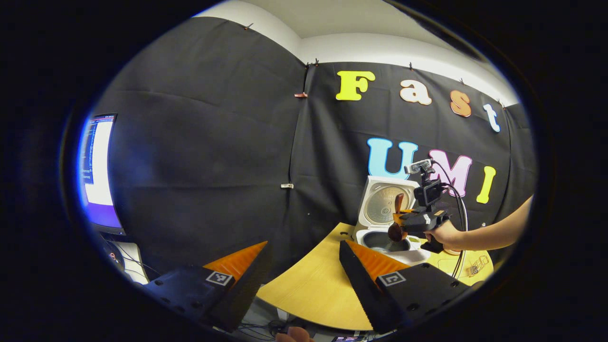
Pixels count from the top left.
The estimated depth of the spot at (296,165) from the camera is 111.8 cm.
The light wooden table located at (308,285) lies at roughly 40.0 cm from the camera.
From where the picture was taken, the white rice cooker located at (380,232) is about 56.6 cm away.
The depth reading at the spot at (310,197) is 112.7 cm.
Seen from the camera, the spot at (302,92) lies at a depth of 108.3 cm.
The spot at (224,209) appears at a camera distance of 67.6 cm.
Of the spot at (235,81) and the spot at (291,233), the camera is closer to the spot at (235,81).
